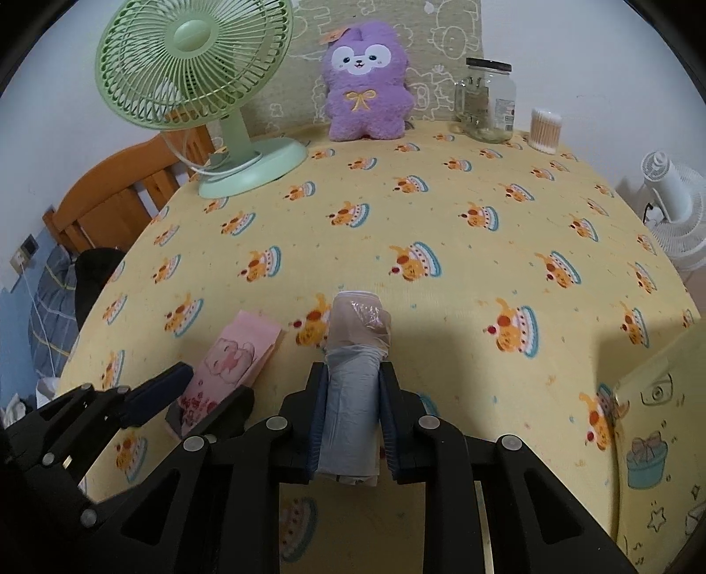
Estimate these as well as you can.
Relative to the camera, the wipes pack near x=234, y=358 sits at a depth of 6 inches.
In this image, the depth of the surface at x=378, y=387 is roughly 4 inches.
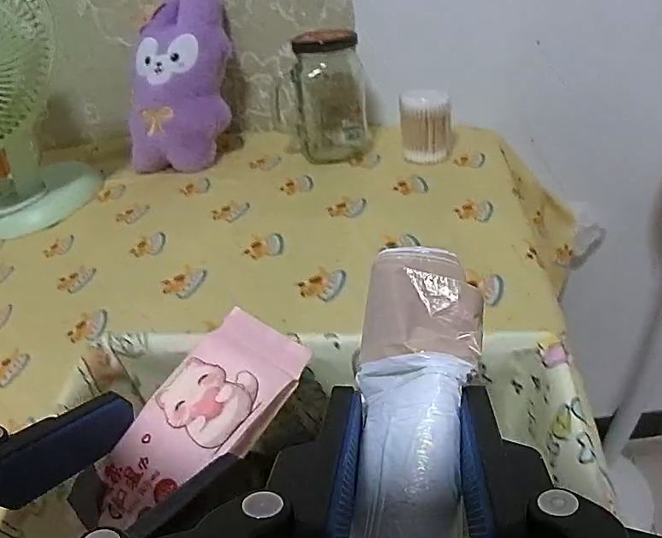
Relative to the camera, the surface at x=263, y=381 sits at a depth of 6 inches.
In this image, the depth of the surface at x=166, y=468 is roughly 6 inches.
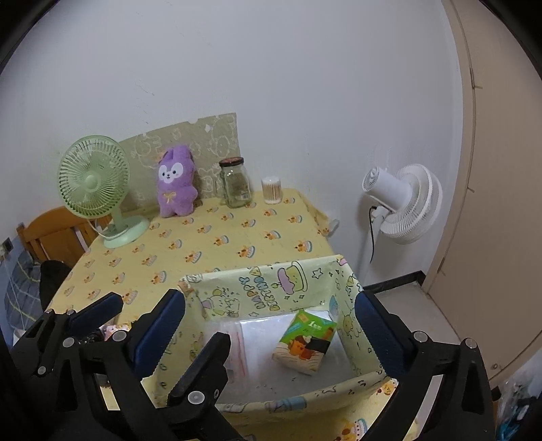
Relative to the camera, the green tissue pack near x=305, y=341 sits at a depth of 8 inches.
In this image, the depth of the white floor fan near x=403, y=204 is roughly 22 inches.
